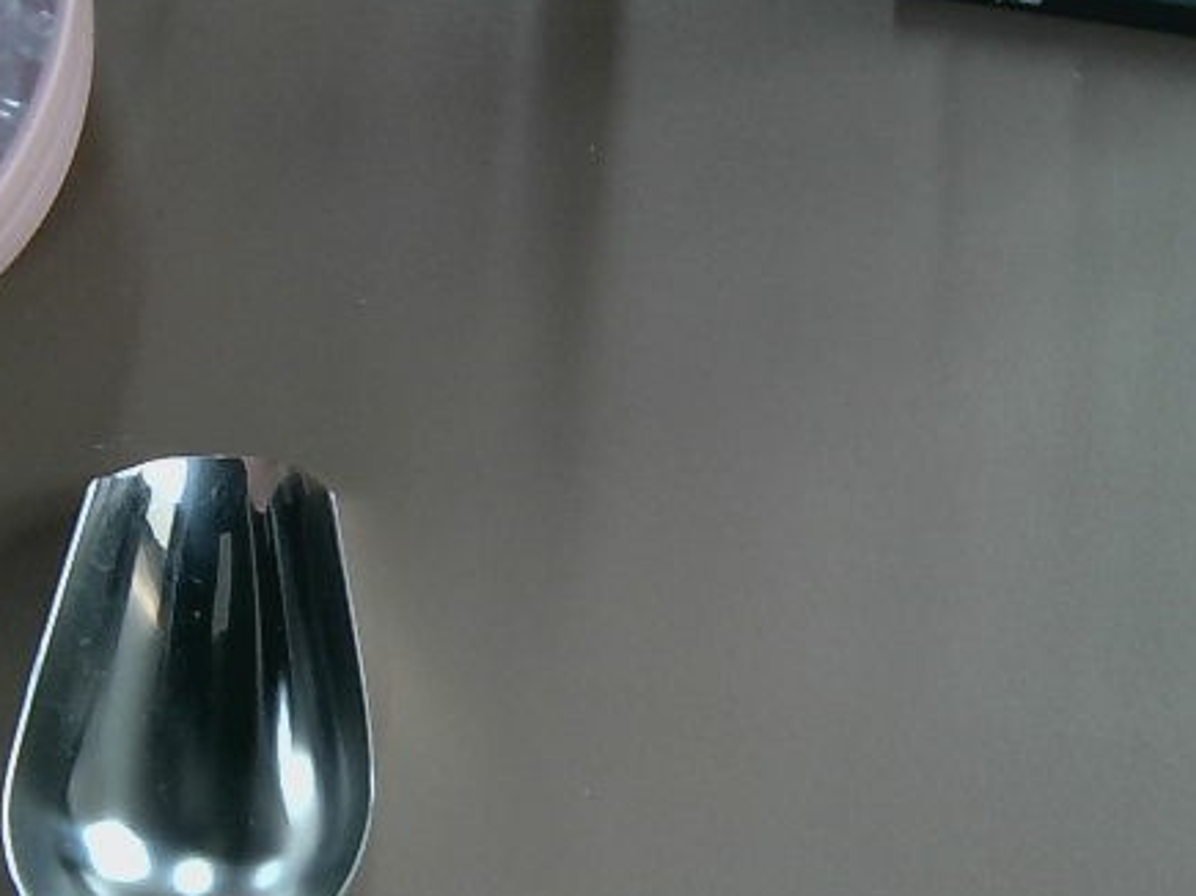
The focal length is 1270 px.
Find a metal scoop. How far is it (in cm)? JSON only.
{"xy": [188, 790], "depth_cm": 35.1}
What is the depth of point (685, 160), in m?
0.388
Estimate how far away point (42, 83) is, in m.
0.287
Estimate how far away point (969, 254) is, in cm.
38.8
